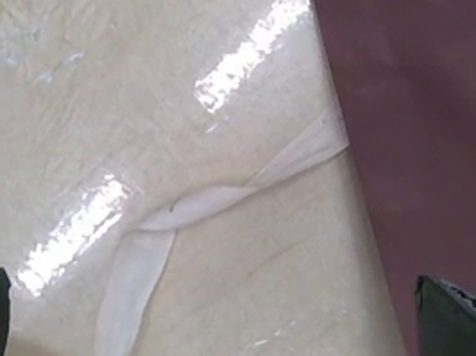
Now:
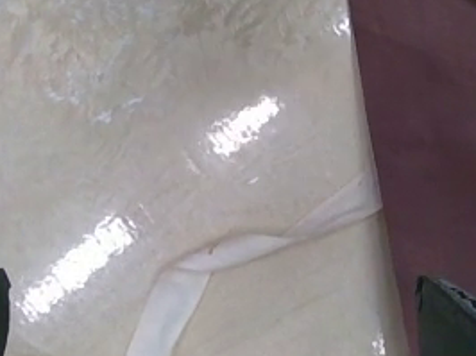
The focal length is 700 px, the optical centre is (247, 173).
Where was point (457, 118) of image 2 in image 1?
[423, 41]
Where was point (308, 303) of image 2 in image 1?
[281, 252]
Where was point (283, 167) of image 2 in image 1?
[241, 111]
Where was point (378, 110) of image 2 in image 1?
[337, 39]
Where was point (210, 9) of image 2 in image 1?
out of view
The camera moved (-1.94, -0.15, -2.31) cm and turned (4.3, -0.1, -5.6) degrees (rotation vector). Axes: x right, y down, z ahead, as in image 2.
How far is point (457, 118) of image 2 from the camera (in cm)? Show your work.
Match in image 1: (423, 41)
Lens distortion: small
With the camera's turn undone = (423, 41) rotated by (-4.3, 0.1, 5.6) degrees = (432, 112)
Disparity in x = 432 − 457 = -25 px
Pixels from centre = 432 − 247 = 185 px
Depth = (focal length × move right − pixels from centre × move ahead) / disparity = (700 × (-1.94) − 185 × (-2.31)) / (-25) = (-1358 − (-427.35)) / (-25) = -930.65 / (-25) = 37.2 cm
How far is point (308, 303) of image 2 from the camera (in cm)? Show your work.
Match in image 1: (281, 252)
Lens distortion: small
With the camera's turn undone = (281, 252) rotated by (-4.3, 0.1, 5.6) degrees = (272, 309)
Disparity in x = 272 − 308 = -36 px
Pixels from centre = 272 − 247 = 25 px
Depth = (focal length × move right − pixels from centre × move ahead) / disparity = (700 × (-1.94) − 25 × (-2.31)) / (-36) = (-1358 − (-57.75)) / (-36) = -1300.25 / (-36) = 36.1 cm
